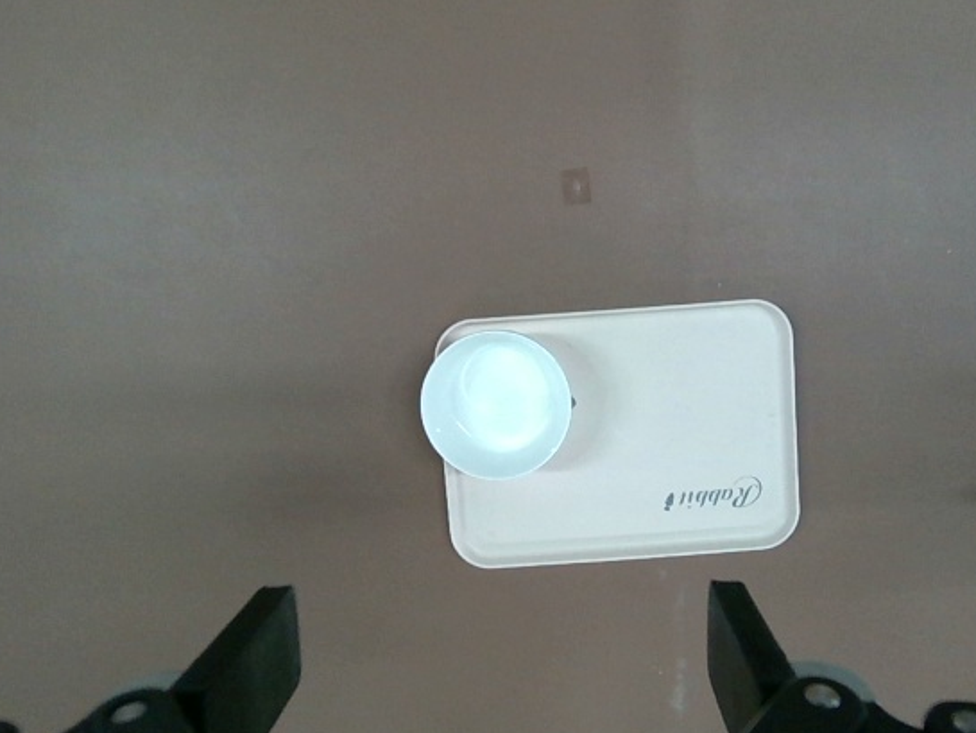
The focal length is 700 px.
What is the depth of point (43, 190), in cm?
58.8
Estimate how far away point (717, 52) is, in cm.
57.8
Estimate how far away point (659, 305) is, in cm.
59.6
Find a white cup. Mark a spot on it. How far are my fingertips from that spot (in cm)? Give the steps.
Where the fingertips would meet: at (506, 596), depth: about 16.4 cm
White cup: at (495, 389), depth: about 58.5 cm
Forward = object depth - fingertip depth = 58.5 - 16.4 = 42.1 cm
Right of the fingertips: about -3.6 cm
Down from the fingertips: about -1.5 cm
Total distance = sqrt(forward^2 + right^2 + down^2) = sqrt(42.1^2 + (-3.6)^2 + (-1.5)^2) = 42.3 cm
